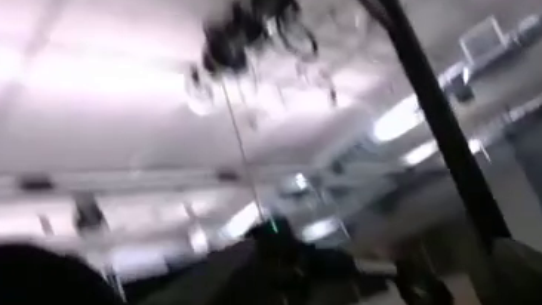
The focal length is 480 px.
depth of the surface at [256, 5] - 2.91 meters.
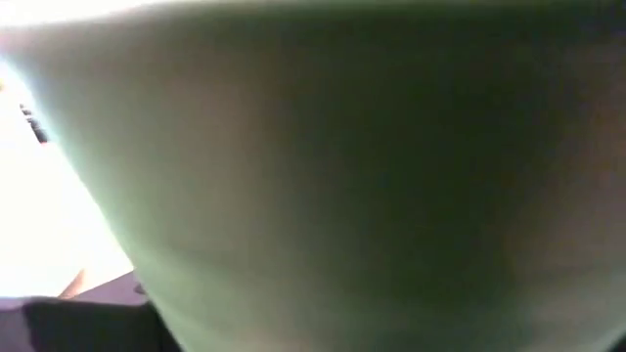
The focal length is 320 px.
depth of the surface at [157, 330] - 0.06 meters.
